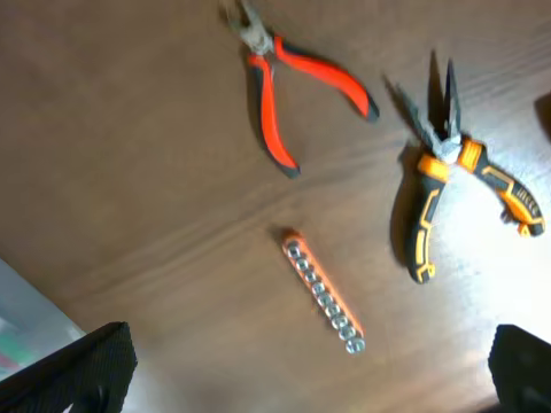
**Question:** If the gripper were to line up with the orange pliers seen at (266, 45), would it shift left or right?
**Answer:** Left for the orange pliers seen at (266, 45).

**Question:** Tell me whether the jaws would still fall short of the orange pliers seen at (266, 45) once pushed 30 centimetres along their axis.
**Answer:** No

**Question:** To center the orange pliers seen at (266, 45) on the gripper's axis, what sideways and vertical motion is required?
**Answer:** Go 2.6 centimetres left and 6.6 centimetres up.

